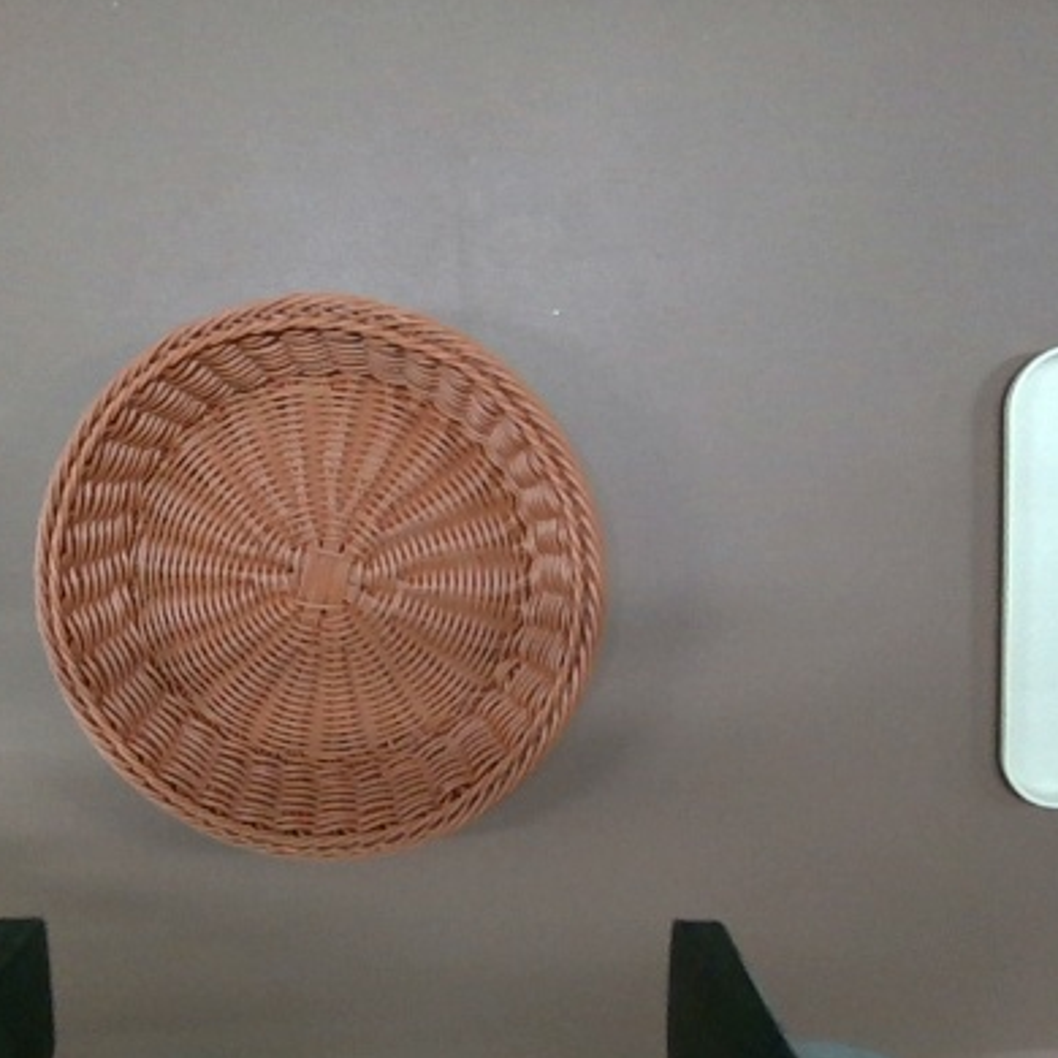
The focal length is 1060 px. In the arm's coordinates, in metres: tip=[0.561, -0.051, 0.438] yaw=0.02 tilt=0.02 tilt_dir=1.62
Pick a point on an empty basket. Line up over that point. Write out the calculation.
Empty basket: pixel (318, 573)
Spot straight below the gripper: (421, 585)
Offset right in the picture: about -0.057 m
Offset up in the picture: about 0.007 m
Picture right, in the arm's axes = (cos(yaw), sin(yaw)) = (cos(0.02), sin(0.02)) = (1.000, 0.020)
Picture up, in the arm's axes = (-sin(yaw), cos(yaw)) = (-0.020, 1.000)
Move = offset right * picture right + offset up * picture up = -0.057 * (1.000, 0.020) + 0.007 * (-0.020, 1.000) = (-0.057, 0.006) m
Goal = tip + move = (0.561, -0.051) + (-0.057, 0.006) = (0.504, -0.045) m
Distance to move = sqrt((-0.057)^2 + 0.006^2) = 0.057 m
Lined up already (within 0.02 m)? 0.057 >= 0.02, so no
